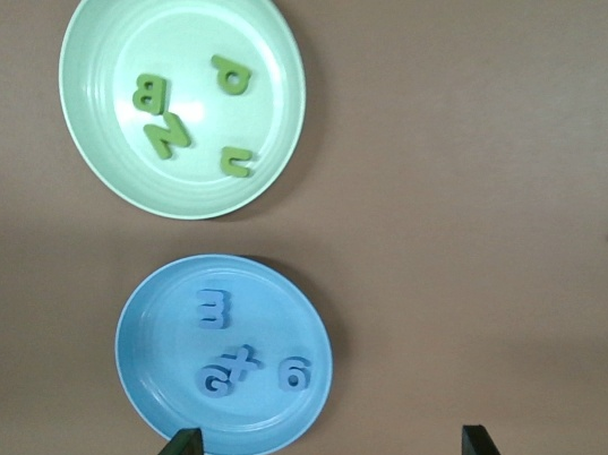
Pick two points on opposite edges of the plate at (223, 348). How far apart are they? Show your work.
Physical span: about 19.7 cm
Edge pixels: (121, 312), (326, 397)
Apparent span = sqrt((326 - 121)^2 + (397 - 312)^2) = 222 px
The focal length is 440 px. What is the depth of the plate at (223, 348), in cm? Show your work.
Depth = focal length * physical span / apparent span = 440 * 19.7 / 222 = 39.0 cm
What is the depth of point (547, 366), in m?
0.404
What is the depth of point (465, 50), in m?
0.353
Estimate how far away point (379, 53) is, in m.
0.356
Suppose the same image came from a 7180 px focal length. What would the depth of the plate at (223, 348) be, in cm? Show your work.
Depth = focal length * physical span / apparent span = 7180 * 19.7 / 222 = 637.1 cm
